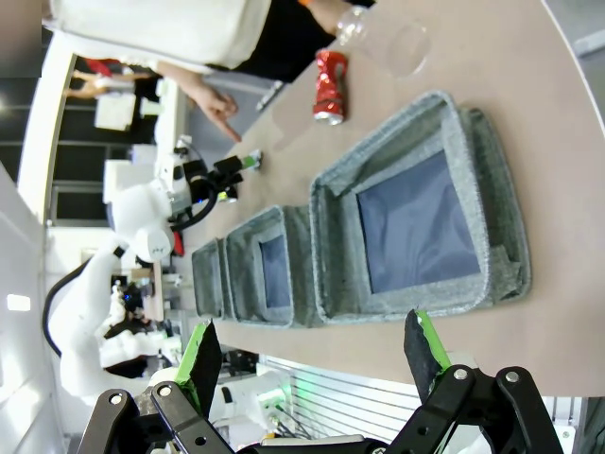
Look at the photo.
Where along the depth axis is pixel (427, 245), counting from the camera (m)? ~0.417m
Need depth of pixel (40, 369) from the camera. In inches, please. ~143.9in
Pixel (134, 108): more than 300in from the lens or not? Nope
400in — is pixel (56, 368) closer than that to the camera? Yep
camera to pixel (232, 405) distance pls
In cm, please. ~94.8cm
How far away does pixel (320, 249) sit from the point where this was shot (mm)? ~511mm
